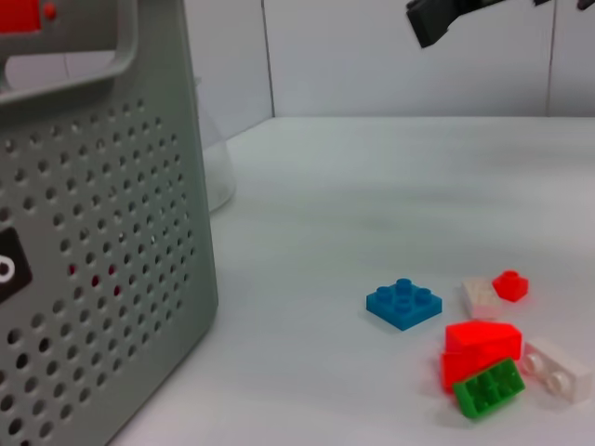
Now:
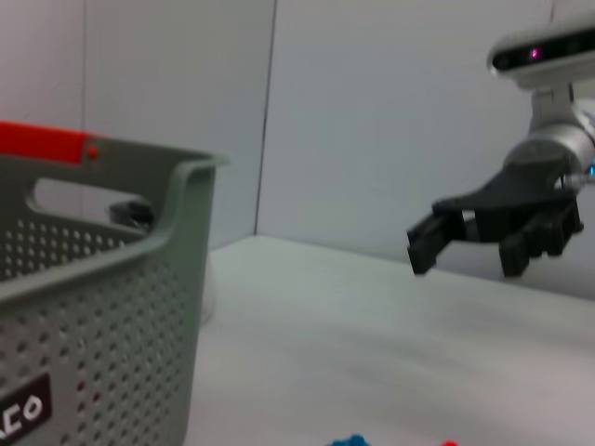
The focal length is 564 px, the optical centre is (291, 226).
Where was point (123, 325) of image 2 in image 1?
[102, 174]
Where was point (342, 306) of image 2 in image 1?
[373, 166]
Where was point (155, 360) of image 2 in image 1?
[158, 218]
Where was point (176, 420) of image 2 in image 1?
[200, 286]
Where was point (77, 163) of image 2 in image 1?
[38, 31]
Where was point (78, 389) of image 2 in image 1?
[62, 248]
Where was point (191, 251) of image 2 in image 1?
[172, 88]
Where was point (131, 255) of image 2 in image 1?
[86, 80]
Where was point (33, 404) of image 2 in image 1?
[2, 265]
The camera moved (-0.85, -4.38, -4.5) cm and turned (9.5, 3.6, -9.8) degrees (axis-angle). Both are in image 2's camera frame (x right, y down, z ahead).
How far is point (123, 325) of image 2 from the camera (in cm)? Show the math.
In image 1: (102, 174)
Lens distortion: small
Corrected for the turn = (102, 174) rotated by (-9.5, -3.6, 9.8) degrees = (67, 232)
Shift in y = 232 - 325 = -93 px
Pixels from centre = 232 - 226 = 6 px
Depth = (focal length * move down - pixels from centre * move ahead) / shift = (564 * (-4.38) - 6 * (-4.5)) / (-93) = (-2470.32 - (-27)) / (-93) = -2443.32 / (-93) = 26.3 cm
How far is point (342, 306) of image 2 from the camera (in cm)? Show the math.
In image 1: (373, 166)
Lens distortion: small
Corrected for the turn = (373, 166) rotated by (-9.5, -3.6, 9.8) degrees = (338, 271)
Shift in y = 271 - 306 = -35 px
Pixels from centre = 271 - 226 = 45 px
Depth = (focal length * move down - pixels from centre * move ahead) / shift = (564 * (-4.38) - 45 * (-4.5)) / (-35) = (-2470.32 - (-202.5)) / (-35) = -2267.82 / (-35) = 64.8 cm
